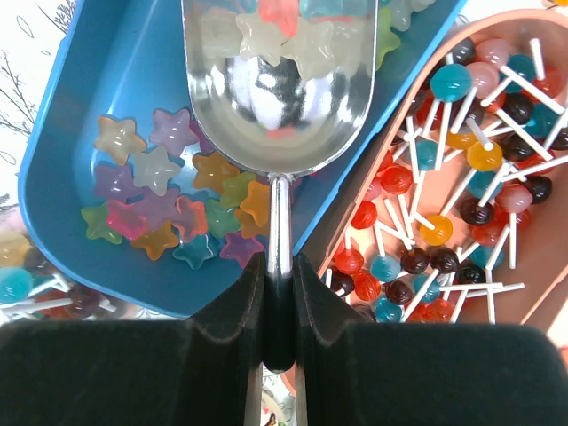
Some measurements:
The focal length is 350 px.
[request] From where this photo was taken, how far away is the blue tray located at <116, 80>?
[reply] 14.9 cm
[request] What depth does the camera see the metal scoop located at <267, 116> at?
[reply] 12.2 cm
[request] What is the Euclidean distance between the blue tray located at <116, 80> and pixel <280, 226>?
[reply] 9.9 cm
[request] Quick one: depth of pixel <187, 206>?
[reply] 16.7 cm
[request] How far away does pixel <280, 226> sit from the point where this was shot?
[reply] 12.1 cm
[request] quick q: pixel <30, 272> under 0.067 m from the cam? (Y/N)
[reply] N
